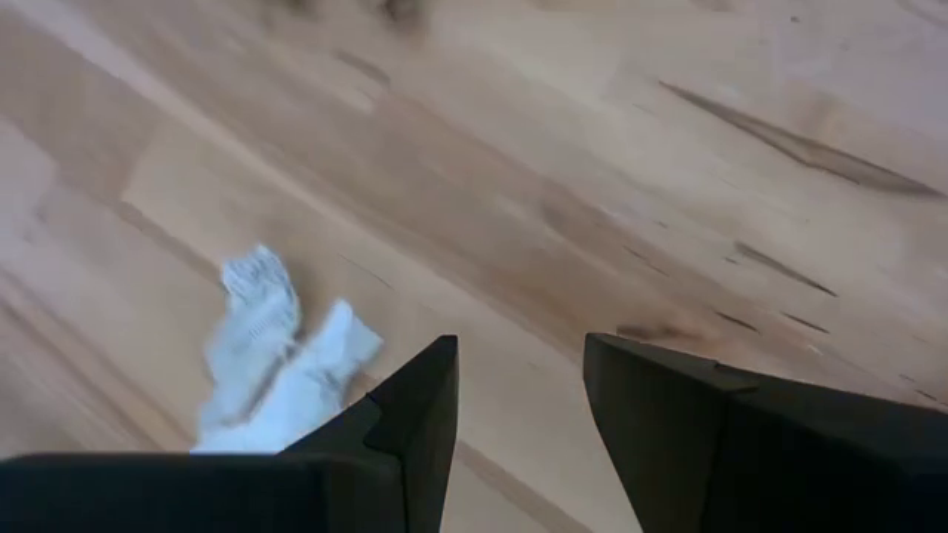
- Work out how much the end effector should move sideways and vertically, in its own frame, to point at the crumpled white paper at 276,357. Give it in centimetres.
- 9.1 cm to the left, then 4.5 cm down
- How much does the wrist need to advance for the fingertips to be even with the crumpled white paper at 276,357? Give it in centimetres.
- 7.2 cm
